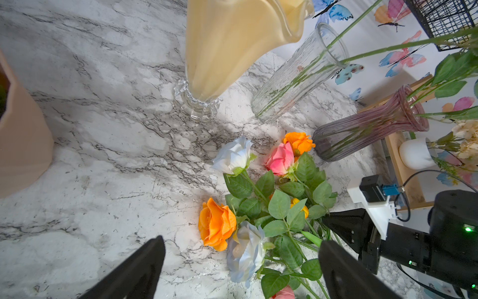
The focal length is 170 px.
(1) How far past the fingertips, in the pointing direction, is the purple vase?
Options: 61 cm | 31 cm
Solution: 31 cm
(2) Would lining up on the purple vase mean heading right?
Options: No | Yes
Solution: Yes
